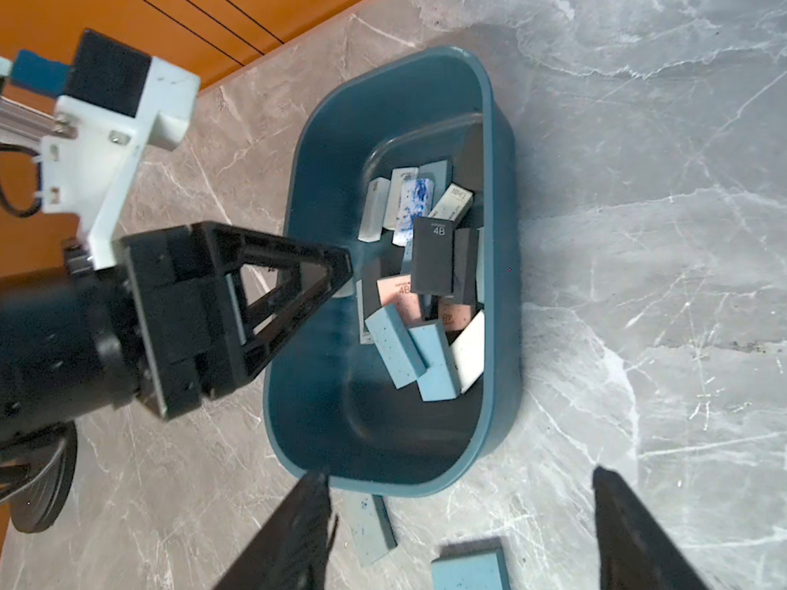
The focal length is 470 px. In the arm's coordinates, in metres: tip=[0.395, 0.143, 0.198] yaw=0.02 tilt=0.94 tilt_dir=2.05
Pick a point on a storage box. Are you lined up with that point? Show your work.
Storage box: at (384, 462)
Spot straight below the gripper: (645, 447)
Gap right in the picture: about -0.142 m
Gap up in the picture: about -0.012 m
Picture right, in the arm's axes = (cos(yaw), sin(yaw)) = (cos(0.02), sin(0.02)) = (1.000, 0.020)
Picture up, in the arm's axes = (-sin(yaw), cos(yaw)) = (-0.020, 1.000)
Move = gap right * picture right + gap up * picture up = -0.142 * (1.000, 0.020) + (-0.012) * (-0.020, 1.000) = (-0.142, -0.015) m
Target = tip + move = (0.395, 0.143) + (-0.142, -0.015) = (0.253, 0.128) m
Length of the move = sqrt((-0.142)^2 + (-0.015)^2) = 0.143 m
Lined up (within 0.02 m)? 0.143 >= 0.02, so no
